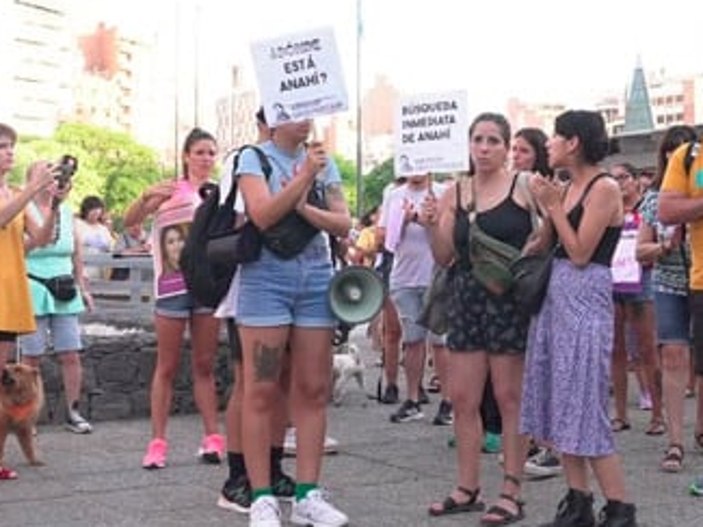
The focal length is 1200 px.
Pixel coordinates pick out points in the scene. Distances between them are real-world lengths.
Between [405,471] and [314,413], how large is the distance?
63.3 inches

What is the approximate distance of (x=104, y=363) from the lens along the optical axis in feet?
29.7

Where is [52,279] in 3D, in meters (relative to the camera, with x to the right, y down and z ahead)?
(-1.95, 0.10, 7.85)

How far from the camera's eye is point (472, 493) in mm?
5591

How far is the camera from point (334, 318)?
5.33 m

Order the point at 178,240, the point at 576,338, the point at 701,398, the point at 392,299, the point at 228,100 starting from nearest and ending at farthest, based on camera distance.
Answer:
the point at 576,338 < the point at 701,398 < the point at 178,240 < the point at 392,299 < the point at 228,100

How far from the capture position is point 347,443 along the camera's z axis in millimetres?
7867

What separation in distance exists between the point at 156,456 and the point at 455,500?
207 cm

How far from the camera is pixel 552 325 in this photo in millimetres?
5218

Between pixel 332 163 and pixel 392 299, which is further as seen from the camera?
pixel 392 299

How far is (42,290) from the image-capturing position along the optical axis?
7.86 meters

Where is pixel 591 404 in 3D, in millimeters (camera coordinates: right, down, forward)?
(981, 576, 4958)

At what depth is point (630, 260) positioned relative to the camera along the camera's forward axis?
8098 mm

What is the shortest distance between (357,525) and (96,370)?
163 inches

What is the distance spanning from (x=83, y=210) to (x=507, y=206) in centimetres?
1075

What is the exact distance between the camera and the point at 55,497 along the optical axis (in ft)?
20.0

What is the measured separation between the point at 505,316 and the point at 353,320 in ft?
2.34

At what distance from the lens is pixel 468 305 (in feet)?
18.4

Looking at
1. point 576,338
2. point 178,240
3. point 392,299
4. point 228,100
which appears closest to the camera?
point 576,338

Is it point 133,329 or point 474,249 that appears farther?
point 133,329

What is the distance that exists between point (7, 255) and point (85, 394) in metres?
2.49

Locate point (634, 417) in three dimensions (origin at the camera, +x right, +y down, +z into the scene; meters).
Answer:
(2.13, 1.16, 9.13)

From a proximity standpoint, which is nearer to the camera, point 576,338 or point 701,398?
point 576,338
